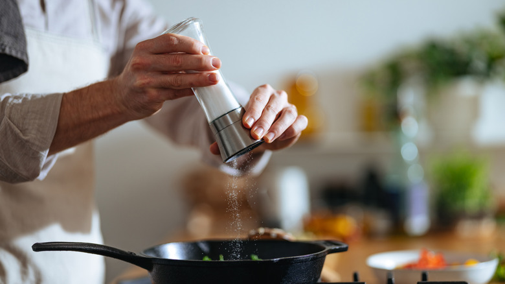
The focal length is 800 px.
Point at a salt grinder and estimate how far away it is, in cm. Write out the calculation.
Position in the image: (219, 104)
Edge pixels: (184, 20), (241, 155)
Span in pixels = √((241 - 184)² + (155 - 20)²) = 147 px
True span ≈ 18.5 cm
Depth = focal length · true span / span in pixels = 800 · 18.5 / 147 = 100.7 cm
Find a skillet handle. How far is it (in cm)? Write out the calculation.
Position in the image: (96, 251)
Edge pixels: (34, 243), (152, 261)
Span in pixels = √((152 - 34)² + (261 - 243)²) = 119 px
True span ≈ 14.5 cm
Depth = focal length · true span / span in pixels = 800 · 14.5 / 119 = 97.5 cm
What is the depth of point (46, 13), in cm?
130.2
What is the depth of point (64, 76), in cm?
132.3
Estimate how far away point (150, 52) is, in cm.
100.4
